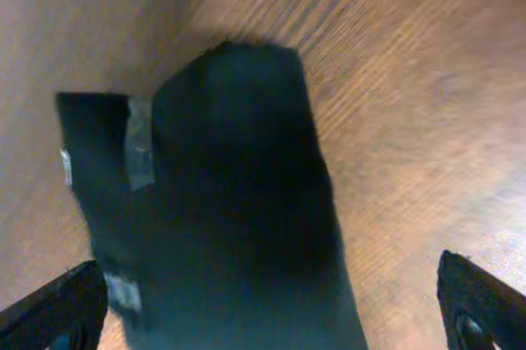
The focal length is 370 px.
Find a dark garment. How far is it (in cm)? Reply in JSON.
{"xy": [220, 237], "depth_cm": 15.0}
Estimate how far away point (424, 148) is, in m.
0.163
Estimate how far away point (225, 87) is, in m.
0.150
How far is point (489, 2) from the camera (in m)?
0.151
